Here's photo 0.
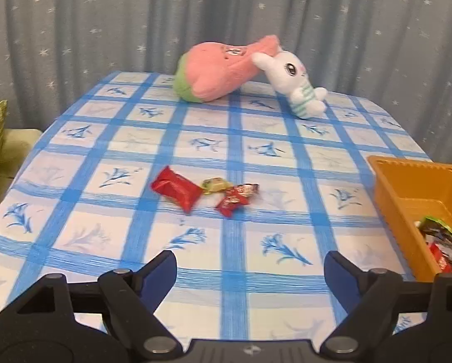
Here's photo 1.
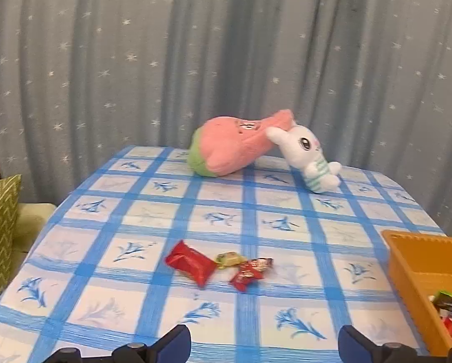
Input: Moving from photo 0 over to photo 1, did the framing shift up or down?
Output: Up.
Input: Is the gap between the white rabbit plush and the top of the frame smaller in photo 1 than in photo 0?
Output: No.
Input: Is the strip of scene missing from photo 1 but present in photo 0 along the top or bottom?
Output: Bottom.
